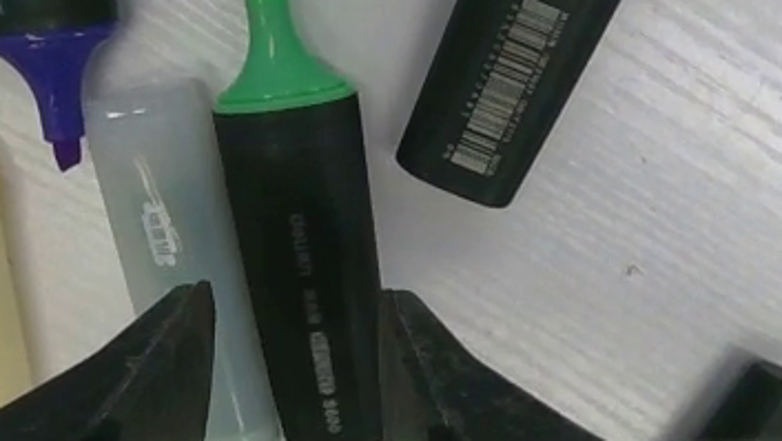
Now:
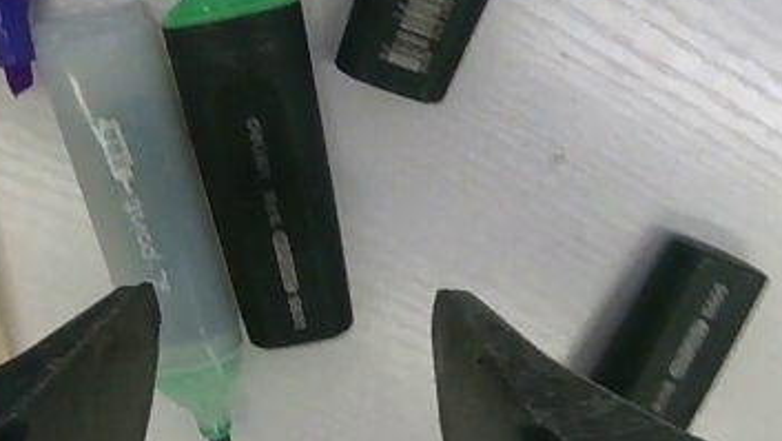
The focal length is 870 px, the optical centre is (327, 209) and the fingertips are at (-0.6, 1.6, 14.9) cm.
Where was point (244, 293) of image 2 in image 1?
[281, 390]
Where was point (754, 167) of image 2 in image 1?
out of view
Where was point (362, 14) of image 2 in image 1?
[426, 111]
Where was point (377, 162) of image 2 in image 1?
[433, 264]
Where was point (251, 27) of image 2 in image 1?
[303, 119]
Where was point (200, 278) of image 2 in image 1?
[239, 370]
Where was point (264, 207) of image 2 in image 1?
[304, 305]
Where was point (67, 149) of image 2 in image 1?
[111, 228]
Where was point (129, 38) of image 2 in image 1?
[180, 120]
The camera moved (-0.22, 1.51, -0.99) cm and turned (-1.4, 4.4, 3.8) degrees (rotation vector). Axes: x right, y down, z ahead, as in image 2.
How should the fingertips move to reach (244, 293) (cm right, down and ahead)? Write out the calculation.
In image 1: (281, 390)
Lens distortion: small
With the camera's turn undone = (281, 390) rotated by (1.4, -4.4, -3.8) degrees = (225, 374)
Parallax in y = 374 - 293 = 81 px
Pixels from centre = 374 - 209 = 165 px
Depth = (focal length · move down - pixels from centre · move ahead) / parallax = (870 · 1.51 - 165 · (-0.99)) / 81 = (1313.7 - (-163.35)) / 81 = 1477.05 / 81 = 18.2 cm
Right of the camera = (x - centre x) · depth / focal length = (244 - 327) · 18.2 / 870 = -1.7 cm
Down from the camera = (y - centre y) · depth / focal length = (293 - 209) · 18.2 / 870 = 1.8 cm
From the fingertips = (right, down, depth) - fingertips = (-1.7, 1.8, 18.2) - (-0.6, 1.6, 14.9) = (-1.1, 0.2, 3.3) cm
Would closing now pinch that exact spot? no
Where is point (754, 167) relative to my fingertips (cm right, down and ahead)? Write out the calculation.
In image 1: out of view, so can't triangulate
Estimated depth ≈ 18.8 cm
Right of the camera = (x - centre x) · depth / focal length = (754 - 327) · 18.8 / 870 = 9.2 cm
Down from the camera = (y - centre y) · depth / focal length = (167 - 209) · 18.8 / 870 = -0.9 cm
From the fingertips = (right, down, depth) - fingertips = (9.2, -0.9, 18.8) - (-0.6, 1.6, 14.9) = (9.8, -2.5, 3.9) cm
Would closing now pinch that exact spot? no
